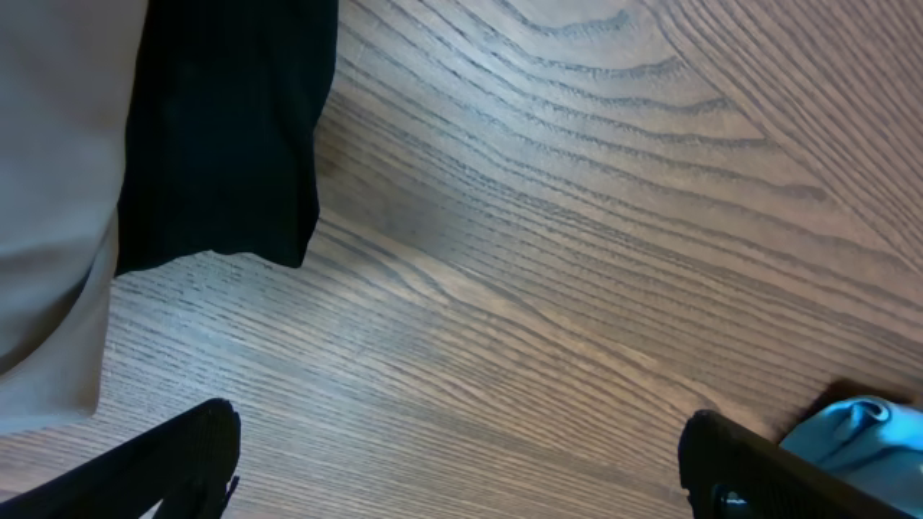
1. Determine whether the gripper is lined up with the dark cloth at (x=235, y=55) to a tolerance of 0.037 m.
no
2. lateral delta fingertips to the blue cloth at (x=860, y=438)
right: 0.243 m
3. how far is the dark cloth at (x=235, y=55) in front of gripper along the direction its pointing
0.040 m
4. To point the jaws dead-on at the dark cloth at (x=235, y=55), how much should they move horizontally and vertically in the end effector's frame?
left: 0.049 m; up: 0.068 m
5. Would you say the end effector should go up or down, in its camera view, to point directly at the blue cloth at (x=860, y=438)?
down
